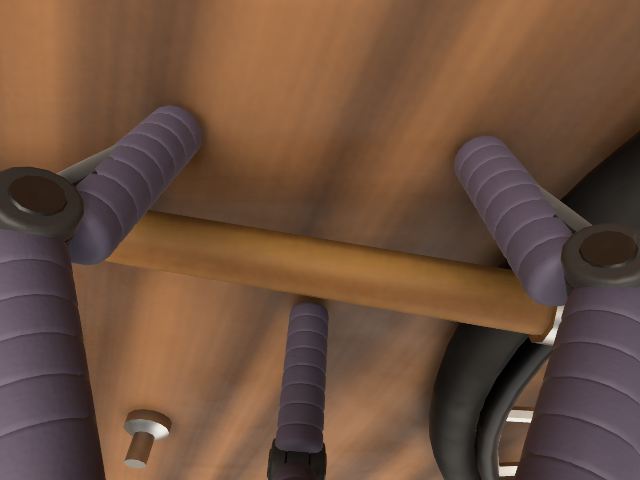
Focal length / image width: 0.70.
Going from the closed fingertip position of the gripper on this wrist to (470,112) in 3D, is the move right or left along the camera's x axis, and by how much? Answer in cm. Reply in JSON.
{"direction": "right", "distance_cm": 3.7}

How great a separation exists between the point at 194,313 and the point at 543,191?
12.4cm

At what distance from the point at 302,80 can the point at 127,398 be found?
0.175 m

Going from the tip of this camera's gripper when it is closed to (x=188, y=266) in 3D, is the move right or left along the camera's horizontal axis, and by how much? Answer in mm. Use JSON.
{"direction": "left", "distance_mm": 34}

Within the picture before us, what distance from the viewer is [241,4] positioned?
9.7cm

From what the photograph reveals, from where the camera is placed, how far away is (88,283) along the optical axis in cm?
15.9

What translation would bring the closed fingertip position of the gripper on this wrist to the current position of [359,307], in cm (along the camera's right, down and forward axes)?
(1.4, 3.0, 3.2)

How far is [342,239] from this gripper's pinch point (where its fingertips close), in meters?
0.014

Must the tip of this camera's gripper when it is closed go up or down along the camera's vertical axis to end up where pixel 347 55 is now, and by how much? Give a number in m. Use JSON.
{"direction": "up", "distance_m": 0.036}

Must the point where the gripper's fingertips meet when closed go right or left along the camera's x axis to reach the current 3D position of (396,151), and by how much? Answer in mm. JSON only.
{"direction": "right", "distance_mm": 20}

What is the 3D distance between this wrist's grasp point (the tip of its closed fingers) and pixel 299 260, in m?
0.020

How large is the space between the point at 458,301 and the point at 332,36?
0.227ft

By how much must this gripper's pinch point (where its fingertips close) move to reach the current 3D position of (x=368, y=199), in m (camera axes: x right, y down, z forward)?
(0.014, -0.006, 0.000)

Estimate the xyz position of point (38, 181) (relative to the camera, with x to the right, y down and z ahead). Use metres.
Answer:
(-0.045, -0.009, 0.072)

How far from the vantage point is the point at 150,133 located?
0.099 metres

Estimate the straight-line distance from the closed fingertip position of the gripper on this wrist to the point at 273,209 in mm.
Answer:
15

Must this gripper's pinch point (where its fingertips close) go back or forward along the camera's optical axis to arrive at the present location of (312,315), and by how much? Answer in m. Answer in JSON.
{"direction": "forward", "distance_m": 0.024}

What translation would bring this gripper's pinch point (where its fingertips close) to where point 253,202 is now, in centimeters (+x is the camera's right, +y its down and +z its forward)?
(-2.0, -0.5, 0.3)

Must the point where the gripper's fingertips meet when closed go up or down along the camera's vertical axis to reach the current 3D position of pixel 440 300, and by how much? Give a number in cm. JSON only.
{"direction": "down", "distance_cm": 2.1}

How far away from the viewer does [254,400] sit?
0.681 ft
